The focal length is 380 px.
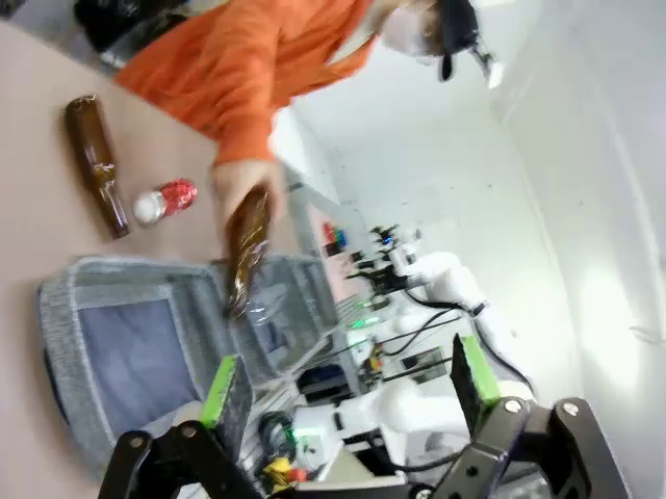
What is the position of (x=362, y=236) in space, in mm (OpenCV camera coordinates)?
(300, -193, 3853)

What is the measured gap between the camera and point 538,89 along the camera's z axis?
95.82 inches

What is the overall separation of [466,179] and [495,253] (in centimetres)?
79.4

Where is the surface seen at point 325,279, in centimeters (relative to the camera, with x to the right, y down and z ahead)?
(-2.7, 7.9, 124.5)

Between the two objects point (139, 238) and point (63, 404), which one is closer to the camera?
point (63, 404)

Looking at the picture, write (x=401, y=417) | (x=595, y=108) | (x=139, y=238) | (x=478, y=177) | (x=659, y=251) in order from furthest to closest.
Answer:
(x=478, y=177), (x=595, y=108), (x=659, y=251), (x=401, y=417), (x=139, y=238)

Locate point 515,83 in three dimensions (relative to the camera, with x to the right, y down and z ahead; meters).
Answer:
(1.571, -1.481, 2.758)

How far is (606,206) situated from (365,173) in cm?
235.7

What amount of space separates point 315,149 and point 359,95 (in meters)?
0.630

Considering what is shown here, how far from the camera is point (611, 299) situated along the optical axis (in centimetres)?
240.3

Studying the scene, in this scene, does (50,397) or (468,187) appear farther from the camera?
(468,187)

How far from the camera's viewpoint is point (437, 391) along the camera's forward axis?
3319 millimetres

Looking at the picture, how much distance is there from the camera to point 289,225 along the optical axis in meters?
1.286

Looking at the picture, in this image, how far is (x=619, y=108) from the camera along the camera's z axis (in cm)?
157.0

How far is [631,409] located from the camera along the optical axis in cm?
230.3

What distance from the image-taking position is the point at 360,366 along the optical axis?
221.4 centimetres

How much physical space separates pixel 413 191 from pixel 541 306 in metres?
1.782

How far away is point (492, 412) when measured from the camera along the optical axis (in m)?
0.089

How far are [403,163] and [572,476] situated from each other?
151.03 inches

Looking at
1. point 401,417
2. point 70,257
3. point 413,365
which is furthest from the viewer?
point 413,365

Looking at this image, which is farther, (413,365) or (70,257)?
(413,365)

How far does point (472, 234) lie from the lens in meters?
3.587

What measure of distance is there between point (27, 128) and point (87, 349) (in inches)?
10.72
